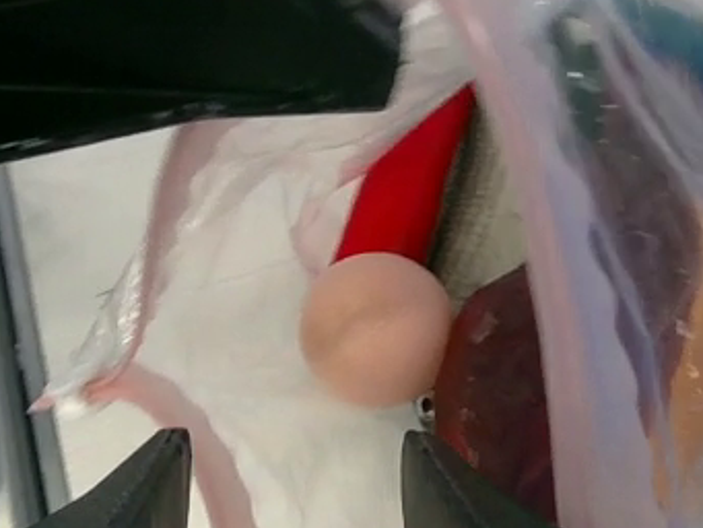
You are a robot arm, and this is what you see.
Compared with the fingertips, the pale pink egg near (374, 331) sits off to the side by 1.0 inches to the right.
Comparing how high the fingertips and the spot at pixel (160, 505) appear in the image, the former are higher.
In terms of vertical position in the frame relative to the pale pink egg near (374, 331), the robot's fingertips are further down.
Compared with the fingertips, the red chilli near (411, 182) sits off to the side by 1.7 inches to the right.
